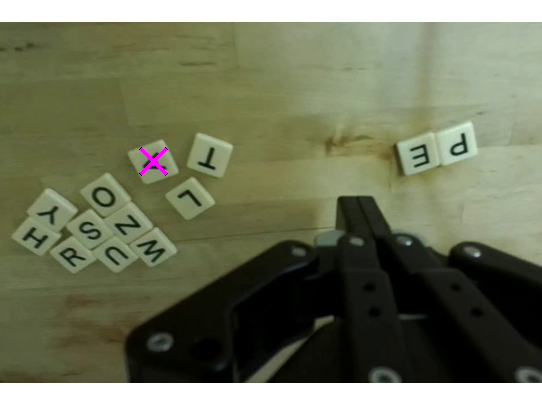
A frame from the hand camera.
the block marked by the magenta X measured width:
0.020 m
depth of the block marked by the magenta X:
0.203 m
